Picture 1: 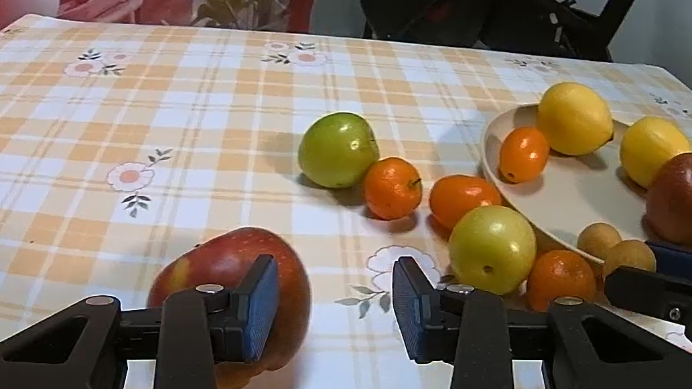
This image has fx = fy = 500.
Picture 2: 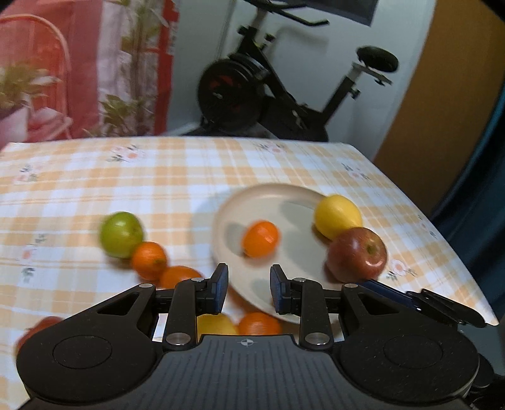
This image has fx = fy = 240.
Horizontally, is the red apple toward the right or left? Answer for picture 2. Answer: right
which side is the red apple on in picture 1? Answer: right
